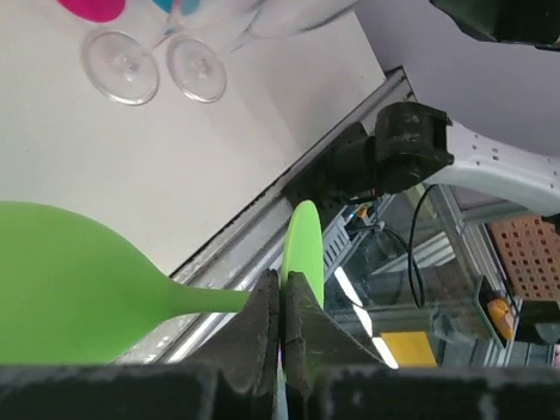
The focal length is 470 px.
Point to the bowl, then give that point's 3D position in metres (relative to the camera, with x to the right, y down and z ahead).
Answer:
(13, 289), at (-0.091, 0.027, 0.159)

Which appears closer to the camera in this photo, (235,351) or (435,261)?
(235,351)

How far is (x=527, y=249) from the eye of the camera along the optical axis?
2.984ft

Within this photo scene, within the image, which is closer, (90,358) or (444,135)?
(90,358)

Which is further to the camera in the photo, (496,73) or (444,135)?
(496,73)

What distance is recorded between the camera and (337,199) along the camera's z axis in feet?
1.870

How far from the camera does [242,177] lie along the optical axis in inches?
19.17

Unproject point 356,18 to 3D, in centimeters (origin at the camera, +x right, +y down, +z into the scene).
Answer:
(12.0, -30.0, 73.3)

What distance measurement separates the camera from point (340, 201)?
1.885ft

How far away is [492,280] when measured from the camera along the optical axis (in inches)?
35.73

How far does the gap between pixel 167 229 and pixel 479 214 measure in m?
0.638

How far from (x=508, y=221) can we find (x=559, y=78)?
1.026 ft

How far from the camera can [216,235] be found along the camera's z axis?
1.469 feet

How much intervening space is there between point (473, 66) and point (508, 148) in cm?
27.5

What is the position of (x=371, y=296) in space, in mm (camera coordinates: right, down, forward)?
(121, 114, 607)

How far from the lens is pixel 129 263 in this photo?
17.5 cm

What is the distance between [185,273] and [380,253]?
32.0 centimetres

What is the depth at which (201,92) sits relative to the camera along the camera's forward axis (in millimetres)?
468
